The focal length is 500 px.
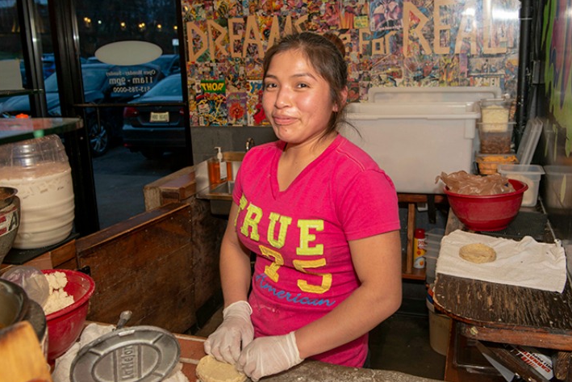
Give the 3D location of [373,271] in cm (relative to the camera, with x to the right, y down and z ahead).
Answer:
(24, 22, 137)

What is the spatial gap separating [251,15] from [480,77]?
69.3 inches

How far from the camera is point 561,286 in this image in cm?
166

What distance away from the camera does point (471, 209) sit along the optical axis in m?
2.21

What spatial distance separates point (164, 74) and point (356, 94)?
1.81 metres

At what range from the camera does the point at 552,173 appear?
2344 mm

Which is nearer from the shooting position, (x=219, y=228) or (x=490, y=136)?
(x=490, y=136)

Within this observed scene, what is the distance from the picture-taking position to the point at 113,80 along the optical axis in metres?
4.68

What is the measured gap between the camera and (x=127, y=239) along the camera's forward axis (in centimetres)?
276

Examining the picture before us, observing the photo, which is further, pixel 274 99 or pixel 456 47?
pixel 456 47

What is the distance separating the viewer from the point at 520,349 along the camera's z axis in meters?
1.61

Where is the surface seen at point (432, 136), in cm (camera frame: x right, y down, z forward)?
(84, -31, 286)

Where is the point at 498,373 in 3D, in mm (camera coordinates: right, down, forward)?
(869, 747, 2066)

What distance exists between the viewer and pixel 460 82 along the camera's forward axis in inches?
138

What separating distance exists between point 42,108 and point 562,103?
14.4 ft

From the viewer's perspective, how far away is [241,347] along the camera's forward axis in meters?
1.49

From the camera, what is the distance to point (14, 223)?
4.54ft

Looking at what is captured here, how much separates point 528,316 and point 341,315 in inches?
22.8

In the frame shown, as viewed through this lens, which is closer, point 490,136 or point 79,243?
point 79,243

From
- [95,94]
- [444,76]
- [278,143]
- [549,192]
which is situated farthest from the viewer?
[95,94]

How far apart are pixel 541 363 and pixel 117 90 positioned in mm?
4187

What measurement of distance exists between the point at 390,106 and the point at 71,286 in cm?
212

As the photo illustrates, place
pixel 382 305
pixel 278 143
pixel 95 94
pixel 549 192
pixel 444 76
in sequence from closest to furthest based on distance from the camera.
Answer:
pixel 382 305 < pixel 278 143 < pixel 549 192 < pixel 444 76 < pixel 95 94
